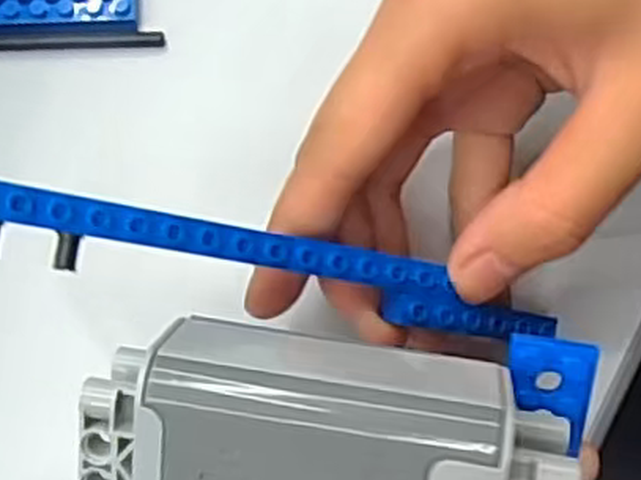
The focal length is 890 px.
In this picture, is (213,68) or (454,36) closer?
(454,36)

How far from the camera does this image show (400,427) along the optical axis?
0.501 ft

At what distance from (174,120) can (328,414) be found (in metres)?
0.135

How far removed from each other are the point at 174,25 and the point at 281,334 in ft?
0.427

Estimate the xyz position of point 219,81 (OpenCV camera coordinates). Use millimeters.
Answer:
(-30, -47, 264)

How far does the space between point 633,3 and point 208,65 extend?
12.5 cm

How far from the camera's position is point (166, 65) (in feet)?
0.863

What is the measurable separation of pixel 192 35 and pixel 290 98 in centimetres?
3.6

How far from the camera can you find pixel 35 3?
0.257 metres

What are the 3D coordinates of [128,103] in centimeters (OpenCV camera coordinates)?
(-5.7, -4.1, 26.1)

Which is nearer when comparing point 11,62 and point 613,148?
point 613,148

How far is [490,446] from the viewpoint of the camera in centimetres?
15.1

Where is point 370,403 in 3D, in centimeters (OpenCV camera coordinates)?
(0.9, 2.8, 15.5)

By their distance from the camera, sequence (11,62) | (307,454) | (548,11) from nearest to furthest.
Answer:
(307,454) < (548,11) < (11,62)

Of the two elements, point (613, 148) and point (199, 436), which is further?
point (613, 148)

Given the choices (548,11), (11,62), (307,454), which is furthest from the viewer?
(11,62)

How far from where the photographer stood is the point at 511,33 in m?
0.188

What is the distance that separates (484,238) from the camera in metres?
0.209

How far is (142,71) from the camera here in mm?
262

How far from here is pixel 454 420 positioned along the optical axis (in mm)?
153

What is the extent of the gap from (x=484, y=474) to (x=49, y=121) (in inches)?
6.67

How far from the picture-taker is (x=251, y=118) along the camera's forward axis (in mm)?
263
